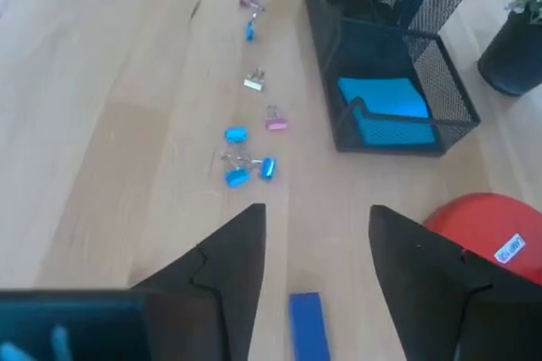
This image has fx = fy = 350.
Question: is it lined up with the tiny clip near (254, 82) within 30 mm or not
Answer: no

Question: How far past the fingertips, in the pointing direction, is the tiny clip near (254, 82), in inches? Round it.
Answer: 9

